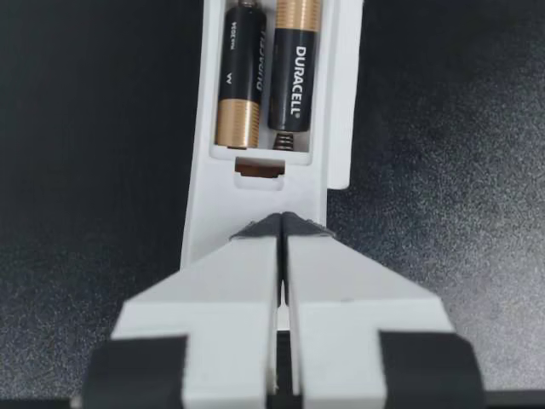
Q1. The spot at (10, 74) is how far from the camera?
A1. 19.5 cm

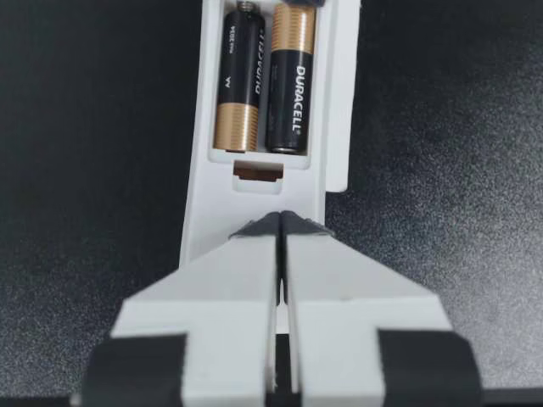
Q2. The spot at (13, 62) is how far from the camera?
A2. 19.5 cm

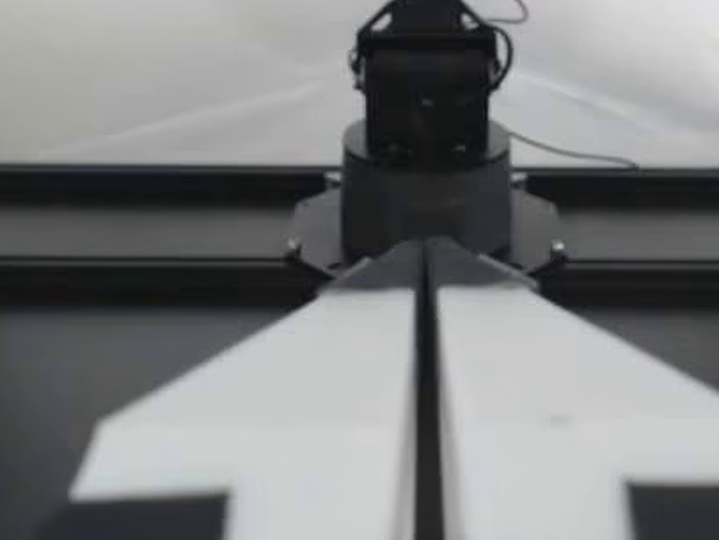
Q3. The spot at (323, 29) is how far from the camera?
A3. 98.2 cm

